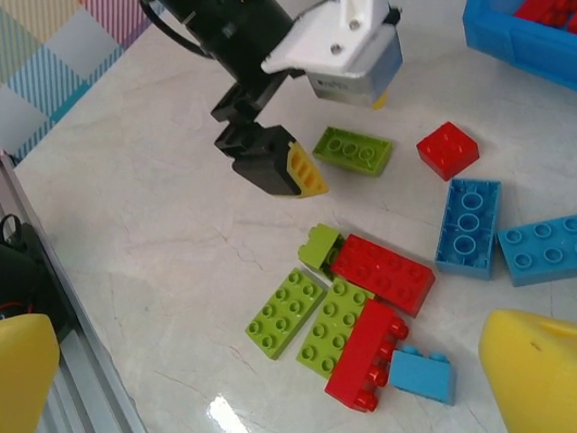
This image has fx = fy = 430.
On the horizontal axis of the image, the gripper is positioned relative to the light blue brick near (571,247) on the left.
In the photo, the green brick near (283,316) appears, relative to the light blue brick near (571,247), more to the left.
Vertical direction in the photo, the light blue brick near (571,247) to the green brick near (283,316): down.
